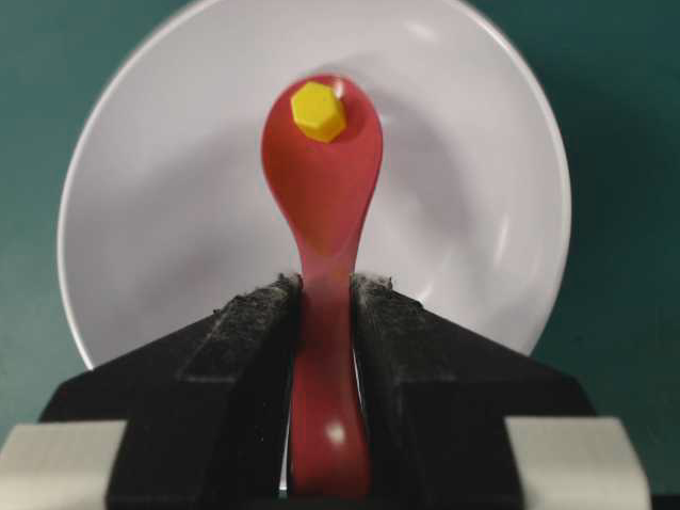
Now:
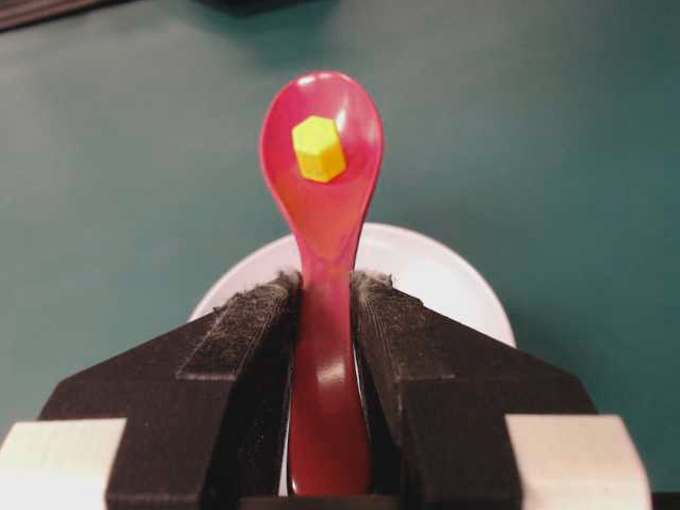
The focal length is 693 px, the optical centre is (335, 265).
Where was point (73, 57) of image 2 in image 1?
out of view
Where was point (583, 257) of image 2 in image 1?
out of view
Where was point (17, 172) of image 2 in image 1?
out of view
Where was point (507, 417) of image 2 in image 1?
on the gripper
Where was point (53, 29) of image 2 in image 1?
out of view
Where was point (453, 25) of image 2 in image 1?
out of view
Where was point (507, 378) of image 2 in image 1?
on the gripper
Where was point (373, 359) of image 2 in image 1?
on the gripper
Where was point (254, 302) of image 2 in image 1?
on the gripper
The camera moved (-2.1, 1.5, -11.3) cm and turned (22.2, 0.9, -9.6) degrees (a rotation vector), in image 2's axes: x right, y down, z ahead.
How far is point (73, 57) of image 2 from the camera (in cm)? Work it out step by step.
Same point in image 1: out of view, so can't triangulate
Depth ≈ 57.3 cm
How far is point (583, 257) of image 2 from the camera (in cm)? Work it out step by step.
Same point in image 1: out of view, so can't triangulate
Depth ≈ 38.4 cm
